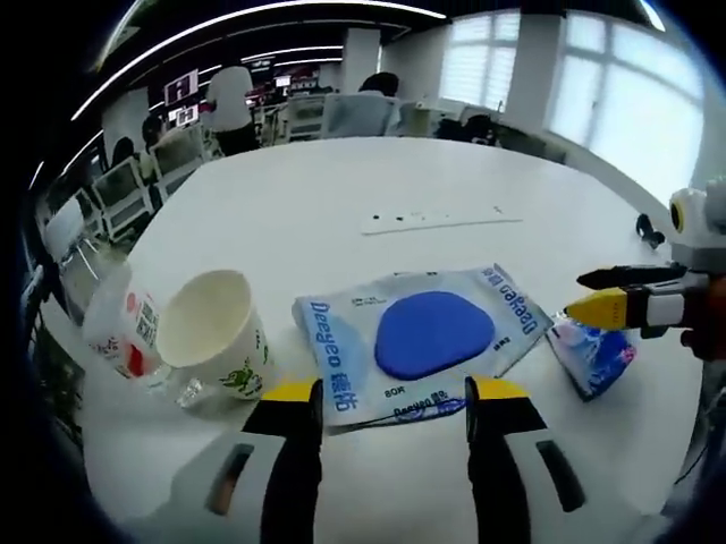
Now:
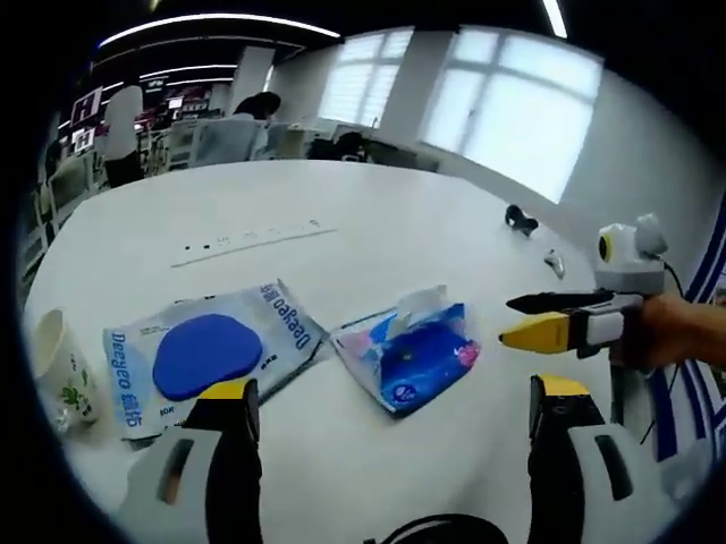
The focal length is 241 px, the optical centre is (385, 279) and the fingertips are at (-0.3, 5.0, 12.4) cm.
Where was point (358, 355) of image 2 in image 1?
[567, 344]
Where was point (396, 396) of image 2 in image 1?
[591, 383]
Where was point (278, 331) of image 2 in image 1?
[506, 315]
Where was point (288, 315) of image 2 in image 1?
[515, 301]
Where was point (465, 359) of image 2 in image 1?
[626, 359]
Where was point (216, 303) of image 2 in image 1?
[440, 280]
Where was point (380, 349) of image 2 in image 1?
[598, 342]
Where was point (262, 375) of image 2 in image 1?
[497, 356]
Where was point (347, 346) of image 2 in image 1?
[560, 335]
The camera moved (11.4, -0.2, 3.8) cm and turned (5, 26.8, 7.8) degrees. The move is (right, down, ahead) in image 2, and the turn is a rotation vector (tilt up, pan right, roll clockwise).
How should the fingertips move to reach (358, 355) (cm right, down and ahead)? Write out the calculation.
In image 1: (567, 344)
Lens distortion: too large to triangulate
Depth by eye ≈ 19.5 cm
Right of the camera ≈ -2.3 cm
Down from the camera ≈ 6.4 cm
From the fingertips = (right, down, depth) - fingertips = (-2.3, 6.4, 19.5) - (-0.3, 5.0, 12.4) = (-2.0, 1.4, 7.1) cm
Between the fingers? no
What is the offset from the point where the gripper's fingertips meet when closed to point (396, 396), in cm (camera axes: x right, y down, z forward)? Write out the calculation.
In image 1: (591, 383)
Lens distortion: too large to triangulate
Depth by eye ≈ 18.1 cm
Right of the camera ≈ 0.9 cm
Down from the camera ≈ 9.6 cm
From the fingertips = (right, down, depth) - fingertips = (0.9, 9.6, 18.1) - (-0.3, 5.0, 12.4) = (1.2, 4.6, 5.7) cm
Between the fingers? no
